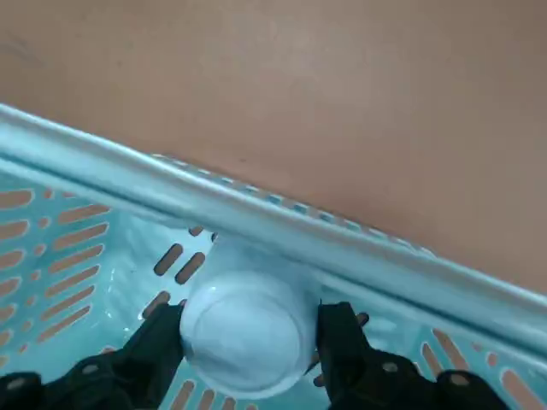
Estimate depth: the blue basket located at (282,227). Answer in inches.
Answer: 3.2 inches
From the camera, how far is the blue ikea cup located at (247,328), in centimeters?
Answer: 11.6 centimeters
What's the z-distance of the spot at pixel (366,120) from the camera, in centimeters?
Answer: 21.4 centimeters
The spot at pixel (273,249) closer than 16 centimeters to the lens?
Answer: yep
